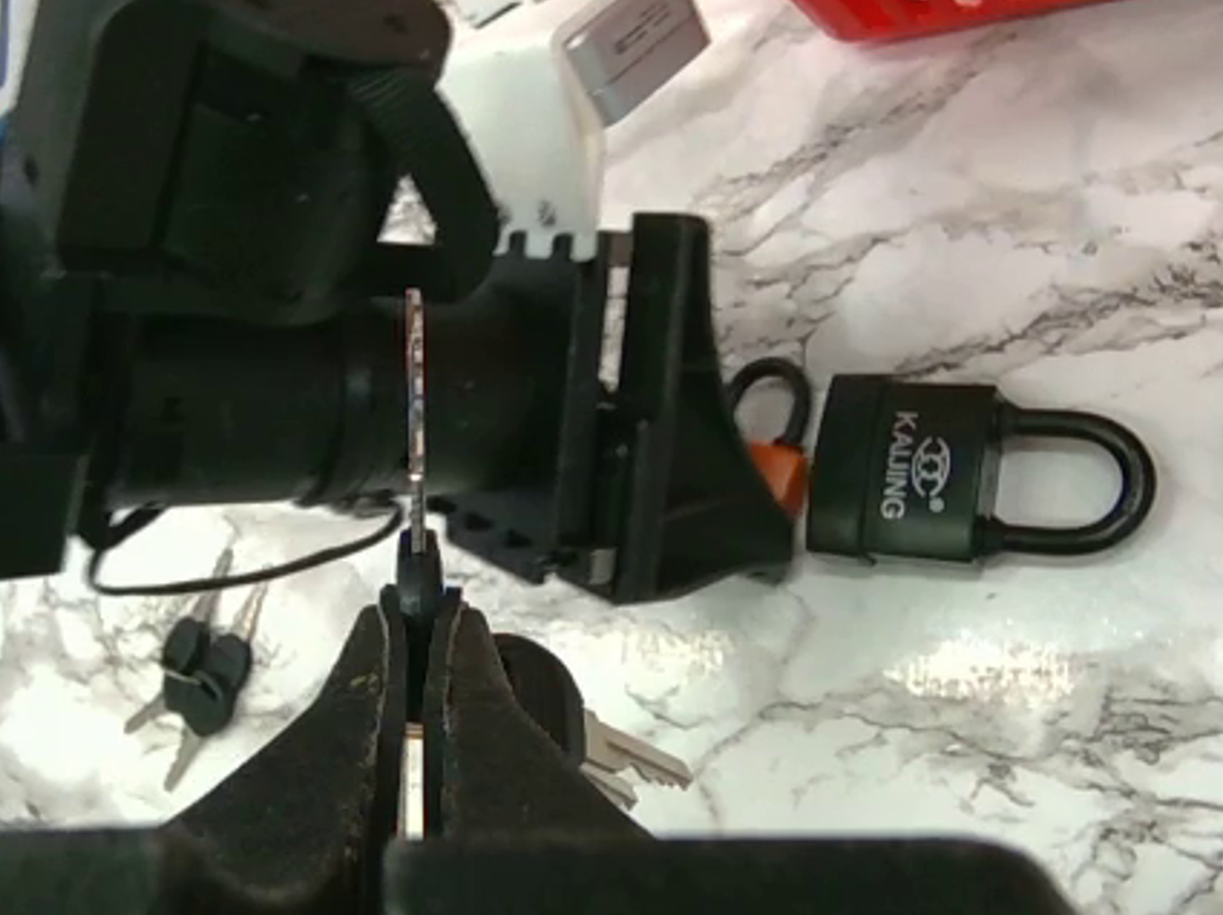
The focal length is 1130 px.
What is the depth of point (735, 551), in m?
0.33
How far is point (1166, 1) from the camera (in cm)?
33.5
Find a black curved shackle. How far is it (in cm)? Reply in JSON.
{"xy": [1080, 539], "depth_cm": 30.2}
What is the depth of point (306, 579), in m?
0.50
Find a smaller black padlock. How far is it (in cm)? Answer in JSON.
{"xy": [907, 453], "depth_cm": 32.3}
